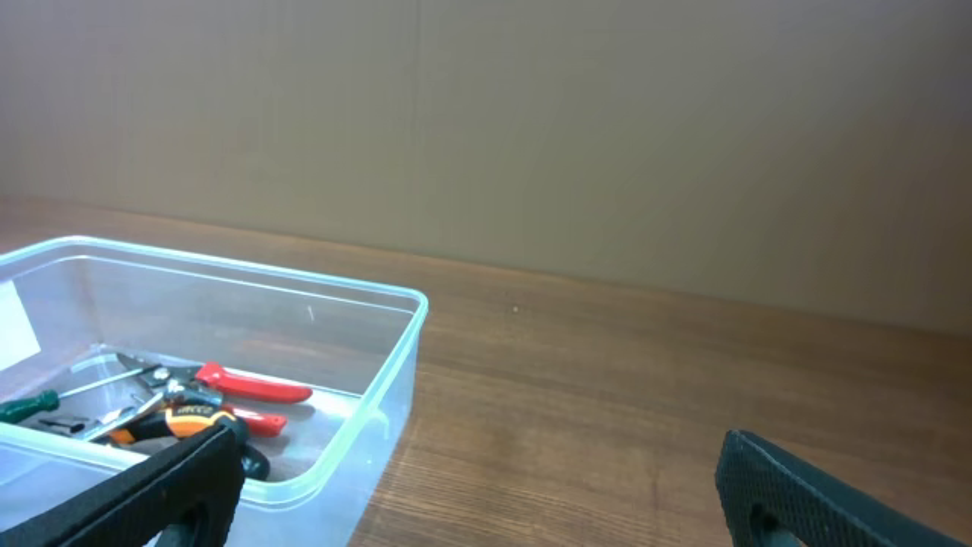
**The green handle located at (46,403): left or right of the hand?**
Left.

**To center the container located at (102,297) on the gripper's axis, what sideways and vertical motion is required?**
Left: 315mm, down: 115mm.

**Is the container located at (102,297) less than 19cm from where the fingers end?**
No.

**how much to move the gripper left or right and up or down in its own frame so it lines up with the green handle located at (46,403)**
Left: 299mm, down: 149mm.

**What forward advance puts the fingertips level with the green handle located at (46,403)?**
Roughly 192mm.

